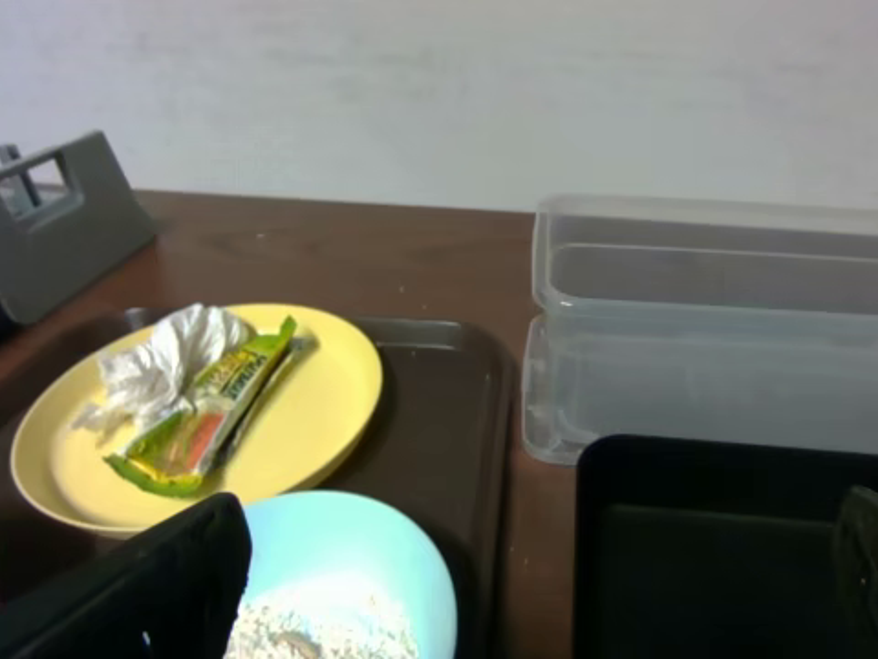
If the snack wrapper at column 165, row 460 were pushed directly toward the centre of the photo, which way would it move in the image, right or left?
right
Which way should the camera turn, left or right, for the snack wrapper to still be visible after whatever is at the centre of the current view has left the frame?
left
